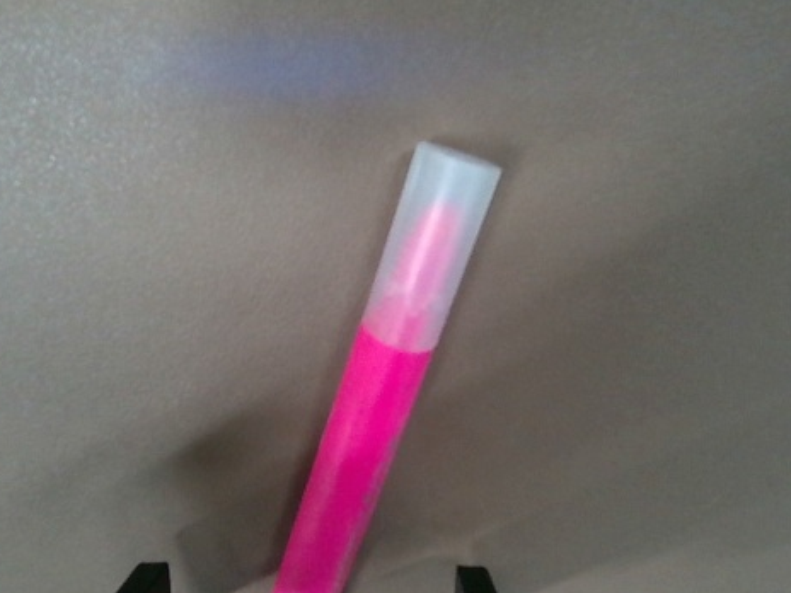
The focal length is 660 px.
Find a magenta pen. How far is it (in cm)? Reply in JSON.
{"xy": [449, 189], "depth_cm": 12.3}
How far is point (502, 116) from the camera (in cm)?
12.3
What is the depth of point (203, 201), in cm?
13.0
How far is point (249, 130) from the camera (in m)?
0.125
